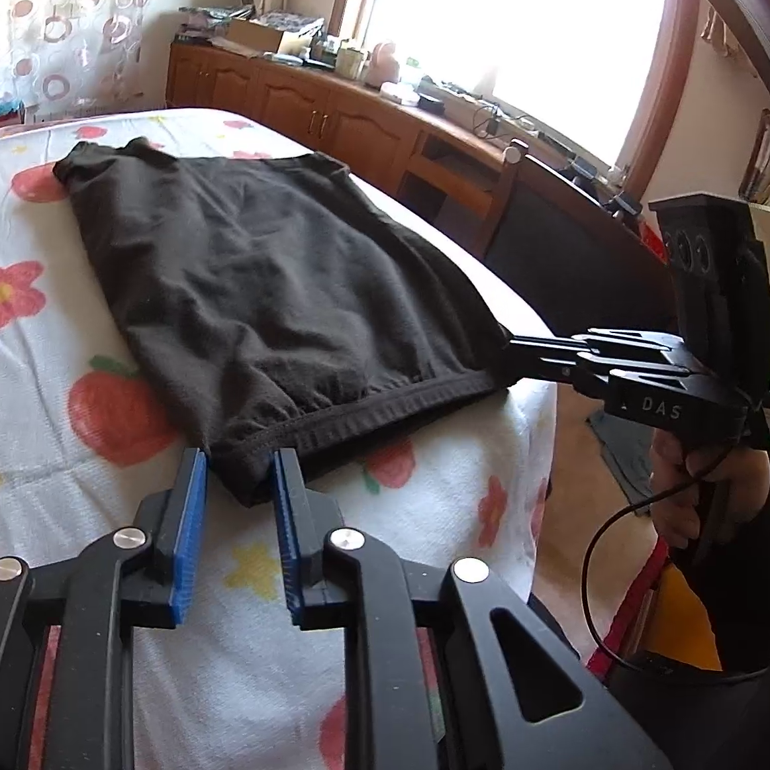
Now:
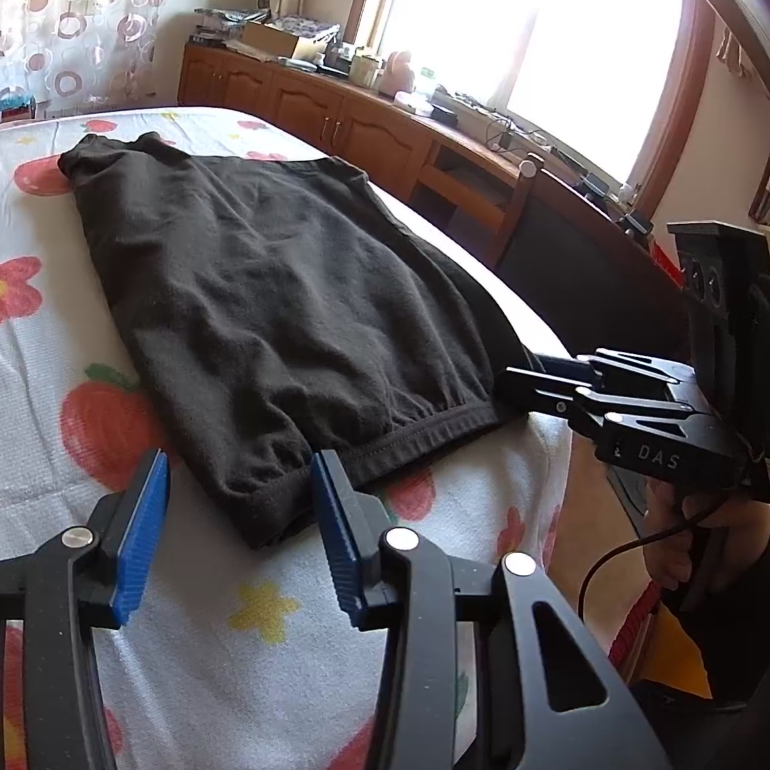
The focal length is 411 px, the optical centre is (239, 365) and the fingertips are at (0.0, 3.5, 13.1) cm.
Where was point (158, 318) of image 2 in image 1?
[152, 313]
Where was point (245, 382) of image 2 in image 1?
[233, 361]
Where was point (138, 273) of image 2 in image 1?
[133, 273]
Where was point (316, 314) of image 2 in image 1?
[297, 303]
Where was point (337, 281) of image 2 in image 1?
[318, 272]
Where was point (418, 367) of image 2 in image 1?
[394, 345]
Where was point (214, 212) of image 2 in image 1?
[202, 212]
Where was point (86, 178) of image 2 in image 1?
[80, 185]
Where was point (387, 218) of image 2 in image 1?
[368, 209]
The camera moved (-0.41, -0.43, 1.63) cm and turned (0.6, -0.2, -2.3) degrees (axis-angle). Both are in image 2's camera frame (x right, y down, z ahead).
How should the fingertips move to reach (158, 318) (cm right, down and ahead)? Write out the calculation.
Match in image 1: (152, 313)
Lens distortion: small
With the camera's turn undone = (152, 313) rotated by (-0.6, 0.2, 2.3) degrees = (156, 314)
Shift in y = 314 - 318 = -4 px, too small to triangulate
Depth by eye ~ 16.3 cm
Right of the camera = (x - centre x) * depth / focal length = (158 - 239) * 16.3 / 411 = -3.2 cm
Down from the camera = (y - centre y) * depth / focal length = (318 - 365) * 16.3 / 411 = -1.9 cm
Offset = (right, down, depth) - fingertips = (-3.2, -1.9, 16.3) - (0.0, 3.5, 13.1) = (-3.2, -5.4, 3.2) cm
Between the fingers? no
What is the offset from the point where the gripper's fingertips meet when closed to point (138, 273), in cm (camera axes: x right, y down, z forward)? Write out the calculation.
Match in image 1: (133, 273)
Lens distortion: small
With the camera's turn undone = (133, 273) rotated by (-0.6, 0.2, 2.3) degrees = (138, 273)
Shift in x = 138 - 138 = 0 px, too small to triangulate
Depth by eye ~ 17.5 cm
Right of the camera ~ -4.4 cm
Down from the camera ~ -4.1 cm
Offset = (right, down, depth) - fingertips = (-4.4, -4.1, 17.5) - (0.0, 3.5, 13.1) = (-4.4, -7.6, 4.4) cm
Between the fingers? no
